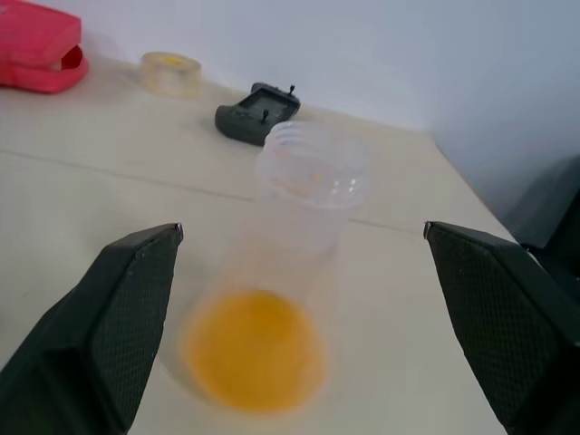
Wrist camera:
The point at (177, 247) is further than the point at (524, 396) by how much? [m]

0.038

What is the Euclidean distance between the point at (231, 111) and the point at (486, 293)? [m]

0.500

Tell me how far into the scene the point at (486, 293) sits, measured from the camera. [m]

0.073

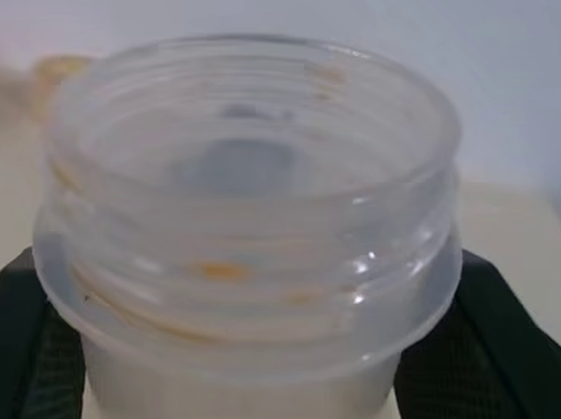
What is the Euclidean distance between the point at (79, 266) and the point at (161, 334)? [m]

0.013

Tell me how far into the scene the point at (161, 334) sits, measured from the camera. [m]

0.062

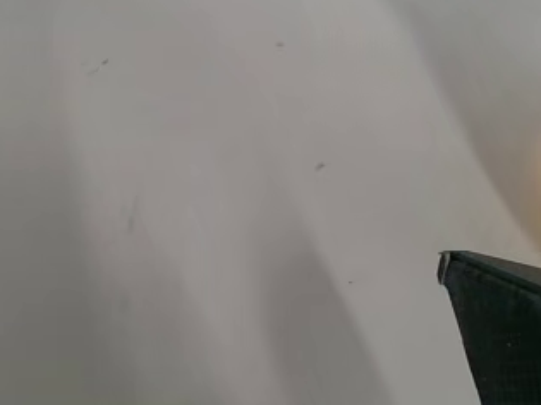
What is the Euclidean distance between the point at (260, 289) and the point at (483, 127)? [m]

0.102

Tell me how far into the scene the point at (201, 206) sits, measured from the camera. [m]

0.178

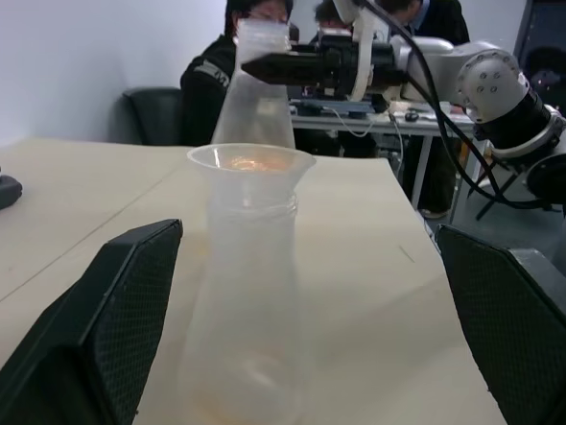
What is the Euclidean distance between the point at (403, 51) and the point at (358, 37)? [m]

0.044

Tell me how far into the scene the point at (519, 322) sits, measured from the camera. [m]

0.068

